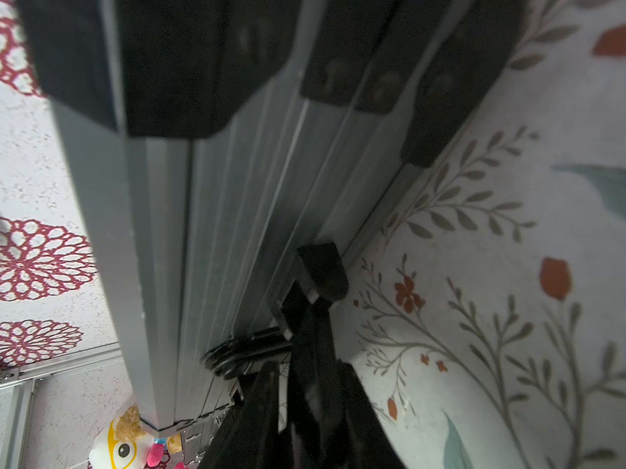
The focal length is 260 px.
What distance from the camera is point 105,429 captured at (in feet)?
1.869

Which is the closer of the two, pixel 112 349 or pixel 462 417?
pixel 462 417

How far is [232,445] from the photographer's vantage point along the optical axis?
0.059m

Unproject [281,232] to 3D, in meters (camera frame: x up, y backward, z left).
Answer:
(0.001, -0.088, 0.010)

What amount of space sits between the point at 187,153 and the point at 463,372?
10.5 cm

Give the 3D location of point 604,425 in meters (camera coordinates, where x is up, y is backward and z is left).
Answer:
(-0.042, -0.064, -0.068)

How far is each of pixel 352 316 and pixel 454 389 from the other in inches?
2.11

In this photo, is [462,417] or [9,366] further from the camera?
[9,366]

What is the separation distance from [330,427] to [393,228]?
0.071m

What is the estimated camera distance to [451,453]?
97 millimetres

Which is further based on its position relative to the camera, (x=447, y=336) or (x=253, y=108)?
(x=447, y=336)

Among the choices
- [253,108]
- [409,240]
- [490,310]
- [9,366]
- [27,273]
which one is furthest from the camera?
[9,366]

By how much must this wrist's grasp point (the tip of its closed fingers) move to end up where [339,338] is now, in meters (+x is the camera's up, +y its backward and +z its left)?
(-0.006, -0.053, -0.016)

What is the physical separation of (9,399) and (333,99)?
95.1 centimetres

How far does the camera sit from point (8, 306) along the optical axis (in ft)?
1.542

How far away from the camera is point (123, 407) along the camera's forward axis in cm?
66.7

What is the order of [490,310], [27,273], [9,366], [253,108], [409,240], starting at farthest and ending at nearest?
[9,366] > [27,273] > [409,240] > [490,310] > [253,108]

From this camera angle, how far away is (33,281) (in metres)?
0.453

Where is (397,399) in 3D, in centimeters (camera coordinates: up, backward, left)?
(-6.7, -11.6, -3.7)

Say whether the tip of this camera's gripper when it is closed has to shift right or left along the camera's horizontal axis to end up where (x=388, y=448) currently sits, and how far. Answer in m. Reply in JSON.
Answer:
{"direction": "right", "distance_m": 0.018}

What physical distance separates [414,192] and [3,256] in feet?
1.961

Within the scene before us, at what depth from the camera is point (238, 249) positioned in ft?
0.281

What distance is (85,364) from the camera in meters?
0.676

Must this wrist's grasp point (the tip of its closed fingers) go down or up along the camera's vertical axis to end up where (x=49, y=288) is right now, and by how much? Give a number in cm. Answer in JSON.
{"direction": "down", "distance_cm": 4.5}

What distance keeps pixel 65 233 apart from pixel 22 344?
0.363m

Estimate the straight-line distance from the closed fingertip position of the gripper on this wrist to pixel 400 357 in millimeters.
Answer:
42

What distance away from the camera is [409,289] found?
4.20 inches
